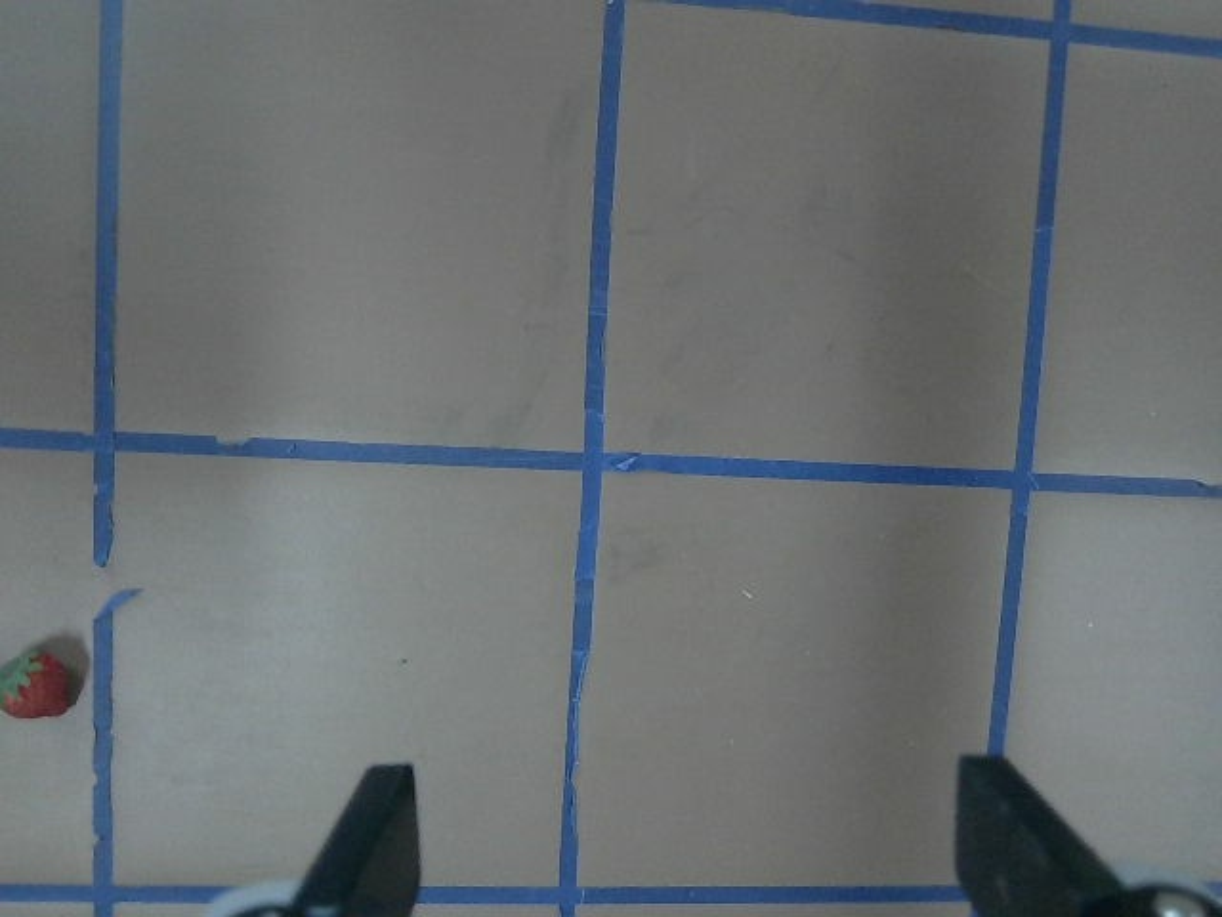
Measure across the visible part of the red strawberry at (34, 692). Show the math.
Physical size ≈ 3.1 cm
Edges: (32, 654), (36, 717)
Apparent size = √((36 − 32)² + (717 − 654)²) = 63 px
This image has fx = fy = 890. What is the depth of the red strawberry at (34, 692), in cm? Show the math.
Distance from the camera = focal length × physical size ÷ apparent size = 890 × 3.1 ÷ 63 = 43.8 cm
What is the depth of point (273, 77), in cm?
43.4
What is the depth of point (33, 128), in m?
0.43
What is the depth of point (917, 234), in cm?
47.0
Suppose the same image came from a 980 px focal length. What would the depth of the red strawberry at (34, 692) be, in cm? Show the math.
Distance from the camera = focal length × physical size ÷ apparent size = 980 × 3.1 ÷ 63 = 48.2 cm
